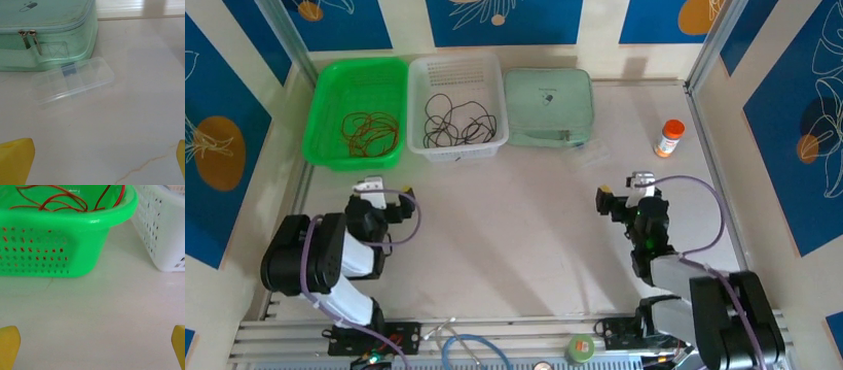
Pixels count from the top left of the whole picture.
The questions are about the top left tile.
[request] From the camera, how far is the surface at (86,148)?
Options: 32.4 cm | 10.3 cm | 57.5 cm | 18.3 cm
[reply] 18.3 cm
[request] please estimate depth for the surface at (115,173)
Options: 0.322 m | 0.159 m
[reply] 0.159 m
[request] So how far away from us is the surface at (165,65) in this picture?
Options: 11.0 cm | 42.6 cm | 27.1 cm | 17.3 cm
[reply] 27.1 cm
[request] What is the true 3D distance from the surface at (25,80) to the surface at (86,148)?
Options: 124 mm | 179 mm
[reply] 179 mm
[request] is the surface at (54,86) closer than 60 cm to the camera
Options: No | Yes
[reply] Yes
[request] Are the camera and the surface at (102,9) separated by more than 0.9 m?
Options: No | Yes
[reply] No
